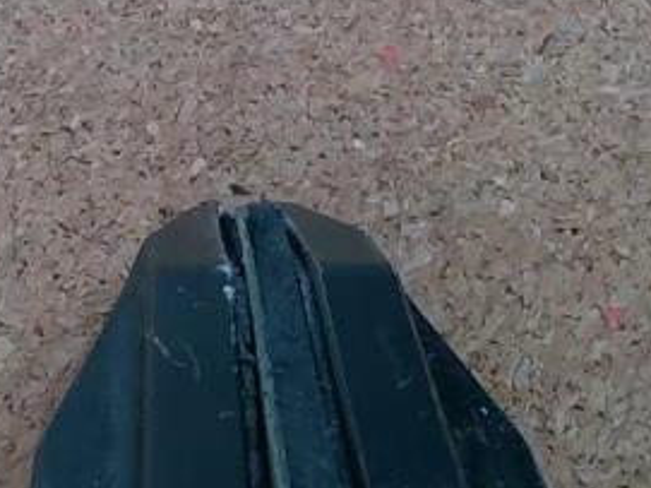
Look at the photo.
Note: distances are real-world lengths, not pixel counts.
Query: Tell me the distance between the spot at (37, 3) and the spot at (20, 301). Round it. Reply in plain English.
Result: About 5 cm apart.
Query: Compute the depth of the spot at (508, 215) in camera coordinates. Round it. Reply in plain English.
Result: It's roughly 12 cm from the lens.
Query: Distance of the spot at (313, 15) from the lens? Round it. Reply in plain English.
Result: 14 cm, roughly.
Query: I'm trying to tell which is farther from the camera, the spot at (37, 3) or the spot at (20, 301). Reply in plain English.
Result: The farther one is the spot at (37, 3).
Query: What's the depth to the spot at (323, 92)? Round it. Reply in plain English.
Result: The camera is 13 cm from the spot at (323, 92).
